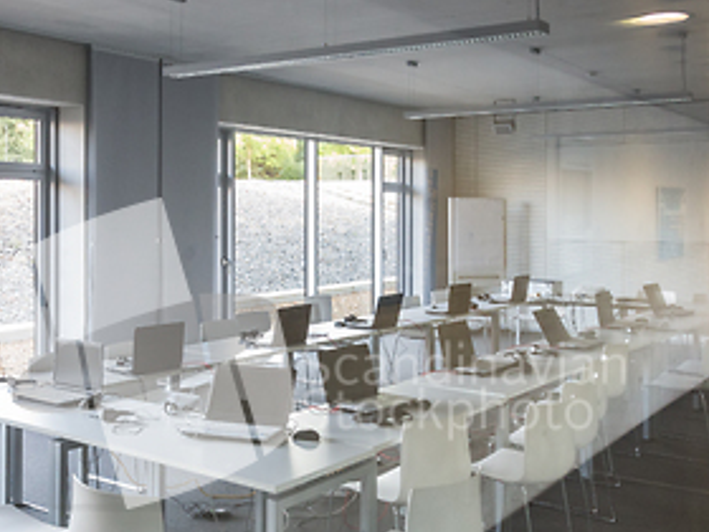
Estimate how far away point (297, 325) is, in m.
6.004
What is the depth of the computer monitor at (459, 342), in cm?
503.1
